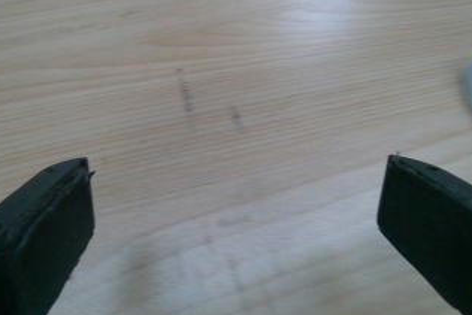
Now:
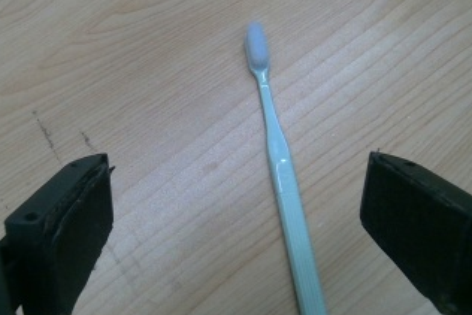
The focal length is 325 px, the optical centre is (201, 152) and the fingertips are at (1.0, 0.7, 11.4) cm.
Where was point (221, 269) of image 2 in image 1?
out of view
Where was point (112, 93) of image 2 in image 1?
[282, 78]
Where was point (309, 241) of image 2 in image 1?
out of view
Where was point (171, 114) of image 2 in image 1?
[355, 121]
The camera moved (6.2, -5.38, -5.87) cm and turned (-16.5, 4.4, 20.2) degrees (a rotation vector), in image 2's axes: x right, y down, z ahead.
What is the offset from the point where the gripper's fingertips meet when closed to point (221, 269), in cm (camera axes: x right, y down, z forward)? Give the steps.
Same point in image 1: out of view, so can't triangulate
Depth by eye ≈ 17.7 cm
Right of the camera = (x - centre x) × depth / focal length = (221 - 201) × 17.7 / 325 = 1.1 cm
Down from the camera = (y - centre y) × depth / focal length = (269 - 152) × 17.7 / 325 = 6.4 cm
From the fingertips = (right, down, depth) - fingertips = (1.1, 6.4, 17.7) - (1.0, 0.7, 11.4) = (0.1, 5.7, 6.3) cm
Between the fingers? no
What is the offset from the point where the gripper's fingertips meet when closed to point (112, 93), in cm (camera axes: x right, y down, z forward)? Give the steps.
Same point in image 1: (282, 78)
Lens distortion: small
Without the rotation = (282, 78) rotated by (16.5, -4.4, -20.2) degrees = (213, -50)
Parallax in y = -50 - 93 = -143 px
Pixels from centre = -50 - 152 = -202 px
Depth = (focal length × move down - pixels from centre × move ahead) / parallax = (325 × (-5.38) - (-202) × (-5.87)) / (-143) = (-1748.5 - 1185.74) / (-143) = -2934.24 / (-143) = 20.5 cm
Right of the camera = (x - centre x) × depth / focal length = (112 - 201) × 20.5 / 325 = -5.6 cm
Down from the camera = (y - centre y) × depth / focal length = (93 - 152) × 20.5 / 325 = -3.7 cm
From the fingertips = (right, down, depth) - fingertips = (-5.6, -3.7, 20.5) - (1.0, 0.7, 11.4) = (-6.6, -4.4, 9.1) cm
Between the fingers? no
